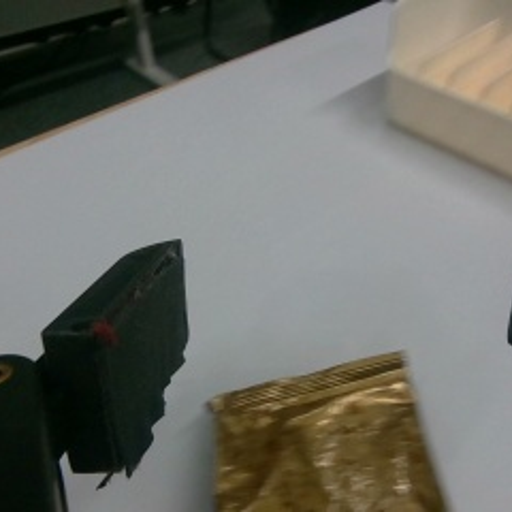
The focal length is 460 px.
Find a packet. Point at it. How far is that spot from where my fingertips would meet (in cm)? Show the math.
Where the fingertips would meet: pixel (349, 282), depth: about 11.2 cm
Packet: pixel (318, 432), depth: about 17.9 cm
Forward = object depth - fingertip depth = 17.9 - 11.2 = 6.7 cm
Right of the fingertips: about -0.5 cm
Down from the fingertips: about 6.2 cm
Total distance = sqrt(forward^2 + right^2 + down^2) = sqrt(6.7^2 + (-0.5)^2 + 6.2^2) = 9.1 cm
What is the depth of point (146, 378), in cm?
7.7
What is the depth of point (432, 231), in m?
0.304
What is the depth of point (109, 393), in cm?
6.6
